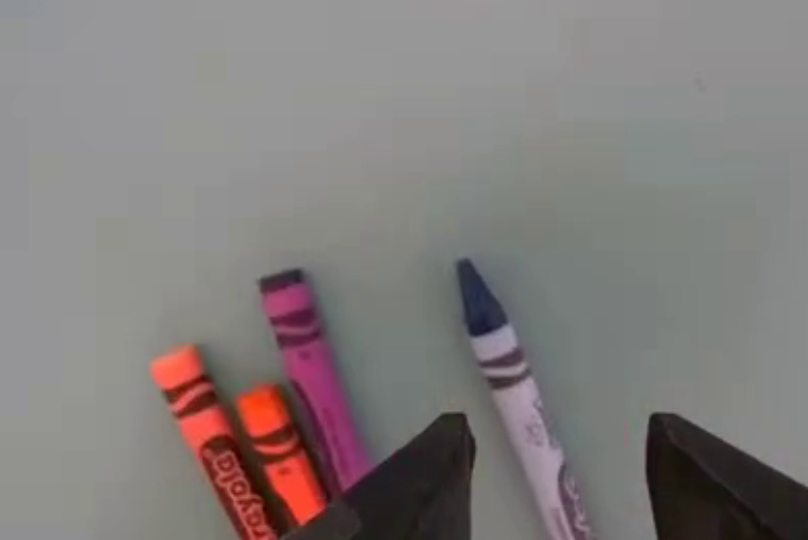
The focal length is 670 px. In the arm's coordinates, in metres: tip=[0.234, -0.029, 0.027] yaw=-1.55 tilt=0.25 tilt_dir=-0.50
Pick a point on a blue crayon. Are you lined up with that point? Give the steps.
Blue crayon: pixel (536, 460)
Spot straight below the gripper: (540, 422)
Error right in the picture ~ -0.001 m
Error up in the picture ~ -0.007 m
Picture right, in the arm's axes = (cos(yaw), sin(yaw)) = (cos(-1.55), sin(-1.55)) = (0.021, -1.000)
Picture up, in the arm's axes = (-sin(yaw), cos(yaw)) = (1.000, 0.021)
Move = error right * picture right + error up * picture up = -0.001 * (0.021, -1.000) + (-0.007) * (1.000, 0.021) = (-0.007, 0.001) m
New position = tip + move = (0.234, -0.029) + (-0.007, 0.001) = (0.227, -0.028) m
Distance to move = sqrt((-0.007)**2 + 0.001**2) = 0.007 m
Lined up (within 0.02 m)? 0.007 < 0.02, so yes
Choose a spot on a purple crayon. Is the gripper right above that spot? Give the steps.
Purple crayon: pixel (311, 373)
Spot straight below the gripper: (540, 422)
Error right in the picture ~ -0.042 m
Error up in the picture ~ 0.011 m
Picture right, in the arm's axes = (cos(yaw), sin(yaw)) = (cos(-1.55), sin(-1.55)) = (0.021, -1.000)
Picture up, in the arm's axes = (-sin(yaw), cos(yaw)) = (1.000, 0.021)
Move = error right * picture right + error up * picture up = -0.042 * (0.021, -1.000) + 0.011 * (1.000, 0.021) = (0.010, 0.042) m
New position = tip + move = (0.234, -0.029) + (0.010, 0.042) = (0.244, 0.013) m
Distance to move = sqrt(0.010**2 + 0.042**2) = 0.043 m
Lined up (within 0.02 m)? 0.043 >= 0.02, so no
